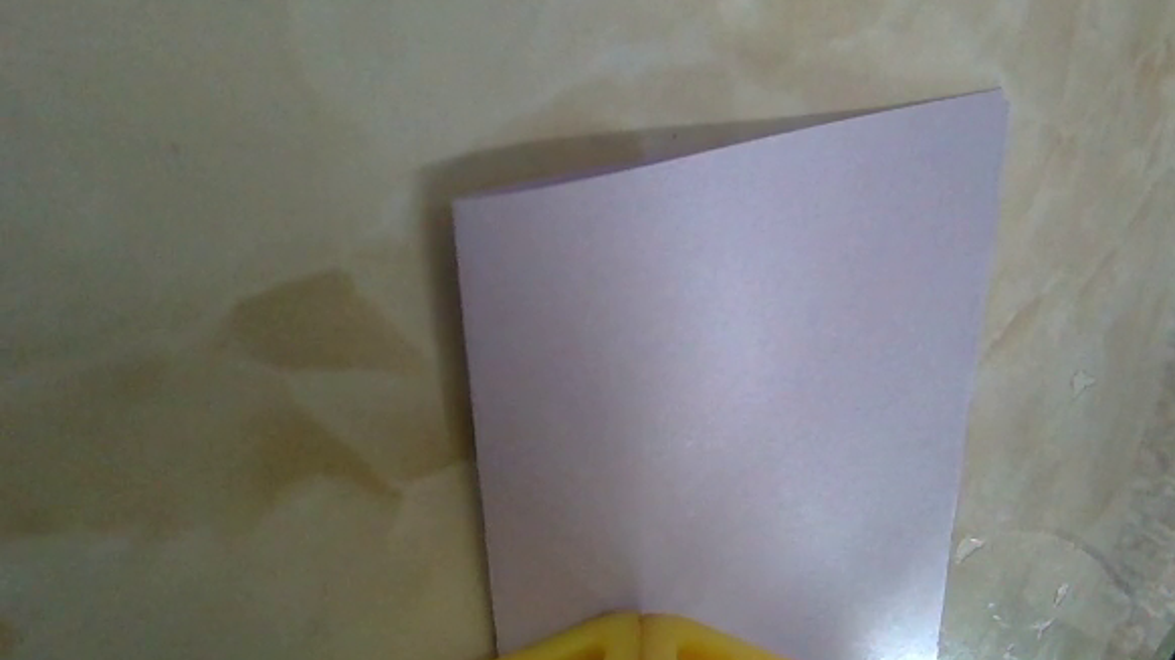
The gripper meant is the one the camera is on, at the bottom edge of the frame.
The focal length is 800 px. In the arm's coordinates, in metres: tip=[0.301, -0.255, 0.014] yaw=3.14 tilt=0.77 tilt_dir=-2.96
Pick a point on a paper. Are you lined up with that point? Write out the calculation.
Paper: pixel (723, 340)
Where the gripper would land if lowered straight down: (632, 650)
Offset right in the image ≈ 0.012 m
Offset up in the image ≈ 0.036 m
Image right, in the arm's axes = (cos(yaw), sin(yaw)) = (cos(3.14), sin(3.14)) = (-1.000, 0.002)
Image up, in the arm's axes = (-sin(yaw), cos(yaw)) = (-0.002, -1.000)
Move = offset right × image right + offset up × image up = 0.012 × (-1.000, 0.002) + 0.036 × (-0.002, -1.000) = (-0.012, -0.036) m
New position = tip + move = (0.301, -0.255) + (-0.012, -0.036) = (0.289, -0.291) m
Length of the move = √((-0.012)² + (-0.036)²) = 0.038 m
Lined up (within 0.02 m)? 0.038 ≥ 0.02, so no
